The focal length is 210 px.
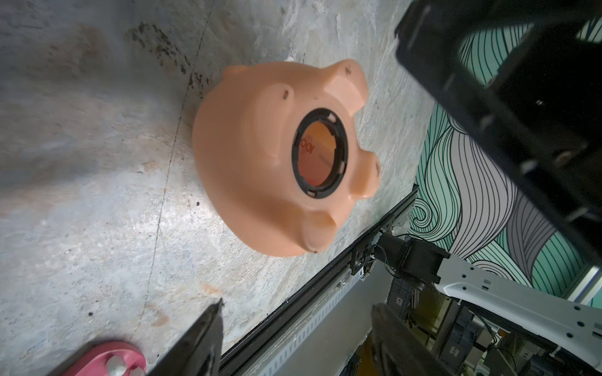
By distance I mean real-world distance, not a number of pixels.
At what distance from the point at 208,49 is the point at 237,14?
0.032m

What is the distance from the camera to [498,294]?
1.056ft

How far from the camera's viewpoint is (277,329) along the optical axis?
303 mm

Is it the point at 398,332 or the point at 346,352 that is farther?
the point at 346,352

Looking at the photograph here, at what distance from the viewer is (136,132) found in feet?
0.415

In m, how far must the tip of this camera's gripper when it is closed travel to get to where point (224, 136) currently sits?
0.083

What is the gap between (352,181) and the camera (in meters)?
0.133

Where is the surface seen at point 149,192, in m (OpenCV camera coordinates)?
(-0.098, 0.001, 0.140)

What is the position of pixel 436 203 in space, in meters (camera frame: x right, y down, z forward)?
(0.449, 0.037, 0.674)

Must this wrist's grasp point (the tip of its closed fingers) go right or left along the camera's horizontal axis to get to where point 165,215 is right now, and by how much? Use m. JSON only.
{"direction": "left", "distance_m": 0.094}

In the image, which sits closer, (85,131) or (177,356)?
(177,356)

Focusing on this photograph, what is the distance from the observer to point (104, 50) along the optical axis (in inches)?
4.23

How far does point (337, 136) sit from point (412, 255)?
40.5cm

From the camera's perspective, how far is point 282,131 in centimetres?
9.4

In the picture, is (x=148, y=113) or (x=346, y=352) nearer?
(x=148, y=113)

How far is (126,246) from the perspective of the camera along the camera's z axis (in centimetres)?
14.0

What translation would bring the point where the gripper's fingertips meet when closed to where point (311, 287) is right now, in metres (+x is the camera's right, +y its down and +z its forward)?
(0.025, 0.099, 0.256)

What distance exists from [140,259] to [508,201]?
78.0cm

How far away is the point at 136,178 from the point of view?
13.3 cm

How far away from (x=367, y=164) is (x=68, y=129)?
0.163 m

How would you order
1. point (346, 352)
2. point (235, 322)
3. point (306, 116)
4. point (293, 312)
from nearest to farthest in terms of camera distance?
point (306, 116), point (235, 322), point (293, 312), point (346, 352)

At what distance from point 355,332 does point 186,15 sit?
2.473ft

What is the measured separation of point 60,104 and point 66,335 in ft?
0.426

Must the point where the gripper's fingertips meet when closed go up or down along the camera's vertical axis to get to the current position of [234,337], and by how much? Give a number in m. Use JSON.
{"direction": "down", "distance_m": 0.109}

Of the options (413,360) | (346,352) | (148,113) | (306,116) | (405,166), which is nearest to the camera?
(413,360)

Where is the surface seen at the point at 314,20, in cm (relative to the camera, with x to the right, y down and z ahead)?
(1.6, -15.0, 19.7)

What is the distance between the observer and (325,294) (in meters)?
0.384
